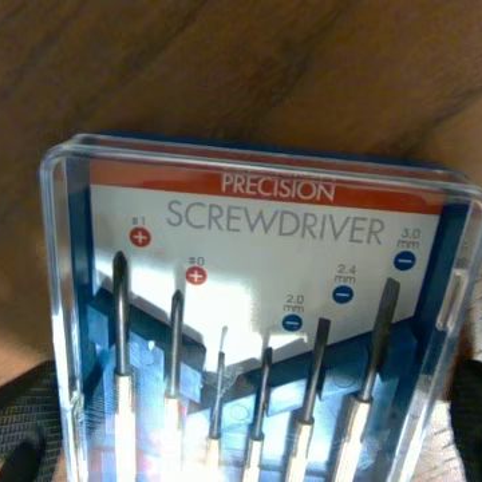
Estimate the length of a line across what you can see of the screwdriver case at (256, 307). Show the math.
Physical size ≈ 8.0 cm
Endpoints: (51, 307), (465, 307)
Size in pixels = 465 - 51 = 414 px
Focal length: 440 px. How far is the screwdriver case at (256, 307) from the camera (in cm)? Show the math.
Distance = focal length × physical size / size in pixels = 440 × 8.0 / 414 = 8.5 cm
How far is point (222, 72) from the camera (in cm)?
7.5
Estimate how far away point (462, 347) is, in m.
0.093
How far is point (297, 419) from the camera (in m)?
0.094
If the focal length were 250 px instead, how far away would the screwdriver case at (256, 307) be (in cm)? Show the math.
Distance = focal length × physical size / size in pixels = 250 × 8.0 / 414 = 4.8 cm
